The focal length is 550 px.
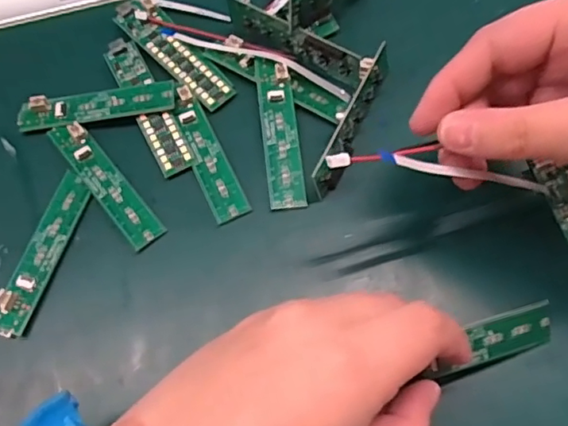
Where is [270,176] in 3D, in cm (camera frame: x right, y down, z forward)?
(-0.7, -1.8, 27.0)

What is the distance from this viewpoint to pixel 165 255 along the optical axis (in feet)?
0.838

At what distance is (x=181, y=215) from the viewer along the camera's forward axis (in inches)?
10.34

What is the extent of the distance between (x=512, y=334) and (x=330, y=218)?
3.64 inches

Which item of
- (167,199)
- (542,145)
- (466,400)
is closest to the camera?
(542,145)

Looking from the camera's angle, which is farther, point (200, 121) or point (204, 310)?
point (200, 121)

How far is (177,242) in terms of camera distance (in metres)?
0.257

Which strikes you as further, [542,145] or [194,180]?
[194,180]

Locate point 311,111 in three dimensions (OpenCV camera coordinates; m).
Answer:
(0.014, -0.052, 0.285)

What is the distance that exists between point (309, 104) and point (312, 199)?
5.2 cm

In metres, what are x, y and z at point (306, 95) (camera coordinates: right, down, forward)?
(0.011, -0.061, 0.286)

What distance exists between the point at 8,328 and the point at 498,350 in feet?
0.692

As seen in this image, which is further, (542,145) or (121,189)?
(121,189)

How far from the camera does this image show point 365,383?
0.518 feet

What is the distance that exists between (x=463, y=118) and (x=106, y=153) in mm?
169

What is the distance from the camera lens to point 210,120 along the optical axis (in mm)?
283

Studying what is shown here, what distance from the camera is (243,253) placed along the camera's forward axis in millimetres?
258

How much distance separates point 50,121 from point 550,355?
0.259 metres

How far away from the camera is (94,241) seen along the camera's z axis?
25.9cm

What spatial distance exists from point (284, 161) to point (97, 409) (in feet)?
0.463

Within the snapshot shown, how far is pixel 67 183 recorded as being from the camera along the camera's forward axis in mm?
268

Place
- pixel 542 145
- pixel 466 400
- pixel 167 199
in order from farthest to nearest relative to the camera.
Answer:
1. pixel 167 199
2. pixel 466 400
3. pixel 542 145

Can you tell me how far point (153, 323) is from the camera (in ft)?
0.808
